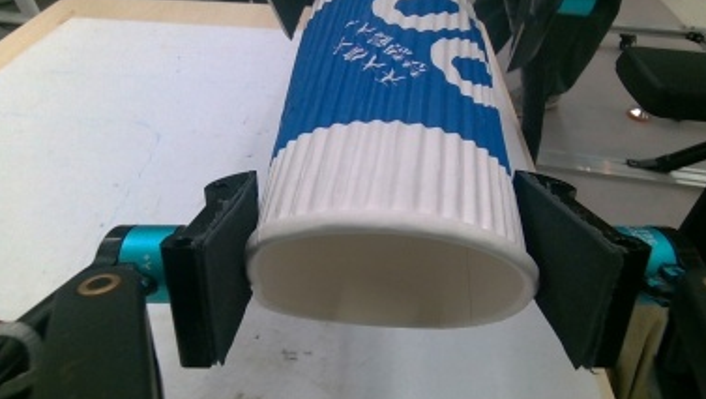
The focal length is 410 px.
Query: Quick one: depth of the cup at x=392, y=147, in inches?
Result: 3.0 in.
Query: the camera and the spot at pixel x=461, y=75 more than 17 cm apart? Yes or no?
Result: No.
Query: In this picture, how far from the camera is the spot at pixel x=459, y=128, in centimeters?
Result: 8.2 cm.
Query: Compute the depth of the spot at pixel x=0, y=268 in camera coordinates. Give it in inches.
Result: 9.7 in.
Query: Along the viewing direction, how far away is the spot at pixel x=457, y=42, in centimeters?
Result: 9.7 cm.
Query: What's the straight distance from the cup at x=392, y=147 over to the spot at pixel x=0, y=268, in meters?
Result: 0.286 m.
